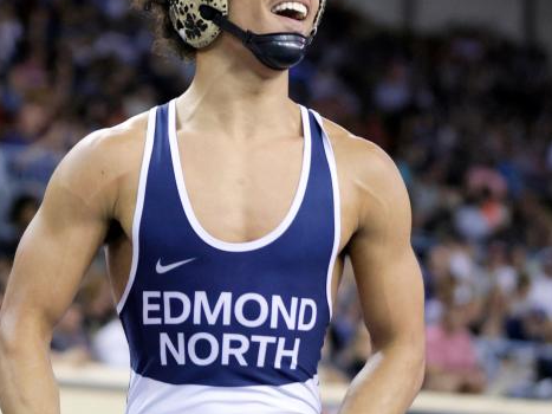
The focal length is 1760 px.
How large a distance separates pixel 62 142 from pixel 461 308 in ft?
12.4

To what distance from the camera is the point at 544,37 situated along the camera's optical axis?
28259mm

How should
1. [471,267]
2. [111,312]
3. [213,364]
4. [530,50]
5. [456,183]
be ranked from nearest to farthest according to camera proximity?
[213,364], [111,312], [471,267], [456,183], [530,50]

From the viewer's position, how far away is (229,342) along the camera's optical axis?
12.8ft

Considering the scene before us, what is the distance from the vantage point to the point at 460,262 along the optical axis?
16.6 metres

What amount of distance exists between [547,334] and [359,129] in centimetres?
564

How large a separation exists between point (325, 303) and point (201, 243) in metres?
0.33

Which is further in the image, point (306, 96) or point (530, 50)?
point (530, 50)

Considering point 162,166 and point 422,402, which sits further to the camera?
point 422,402

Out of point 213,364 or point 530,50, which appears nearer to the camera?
point 213,364

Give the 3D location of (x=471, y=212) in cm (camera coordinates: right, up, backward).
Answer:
(209, -6, -1899)

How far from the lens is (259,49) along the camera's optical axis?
13.4ft

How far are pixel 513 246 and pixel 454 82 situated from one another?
257 inches

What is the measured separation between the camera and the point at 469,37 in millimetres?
26765

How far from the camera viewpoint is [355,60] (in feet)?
77.5

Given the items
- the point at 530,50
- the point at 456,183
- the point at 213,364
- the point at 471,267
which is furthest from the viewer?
the point at 530,50

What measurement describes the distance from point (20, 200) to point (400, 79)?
34.6 ft

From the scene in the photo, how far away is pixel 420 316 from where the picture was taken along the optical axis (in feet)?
13.5

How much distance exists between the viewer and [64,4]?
2002 cm

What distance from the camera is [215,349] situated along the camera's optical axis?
12.8 feet

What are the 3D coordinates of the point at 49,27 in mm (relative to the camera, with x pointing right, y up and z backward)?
(-2485, 1962, -19267)

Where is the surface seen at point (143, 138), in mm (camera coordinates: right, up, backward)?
(-304, 156, -4052)

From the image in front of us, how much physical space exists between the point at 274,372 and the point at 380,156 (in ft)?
1.93
